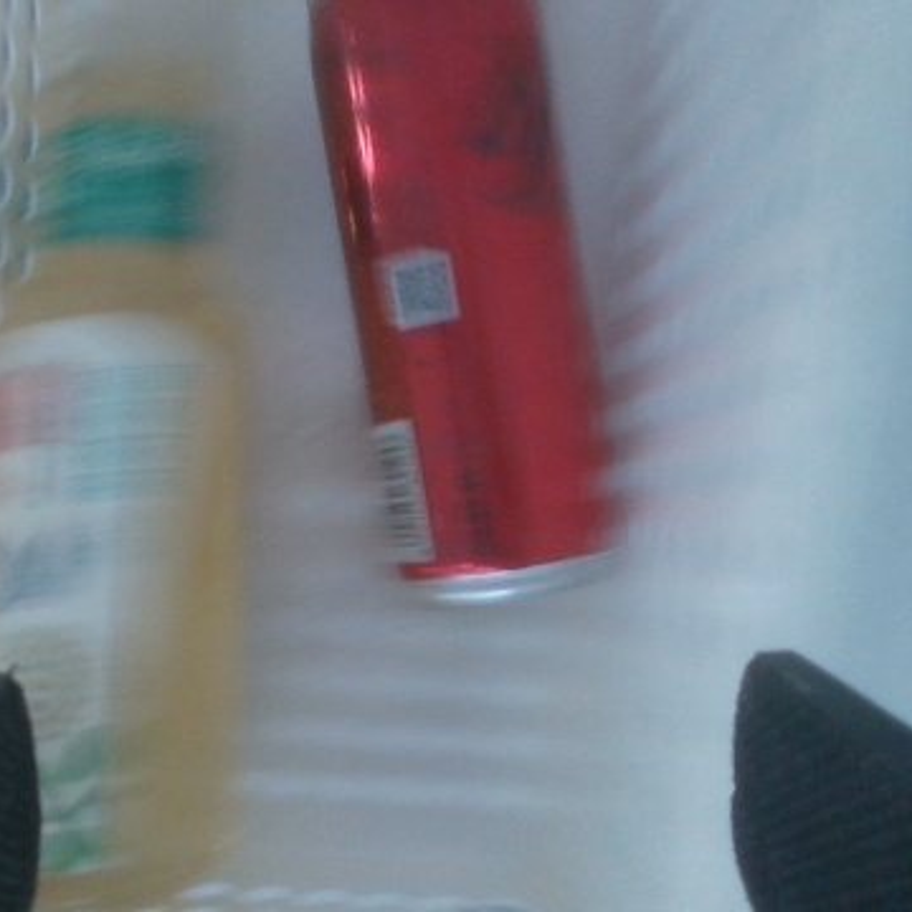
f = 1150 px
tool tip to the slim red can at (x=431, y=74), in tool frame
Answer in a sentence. Using the gripper's own axes, the move from the fingertips to the slim red can is 1.4 cm to the right, 6.1 cm up and 14.9 cm forward.
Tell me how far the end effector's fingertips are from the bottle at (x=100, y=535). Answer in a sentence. From the end effector fingertips to the bottle at (x=100, y=535) it is 11.1 cm.
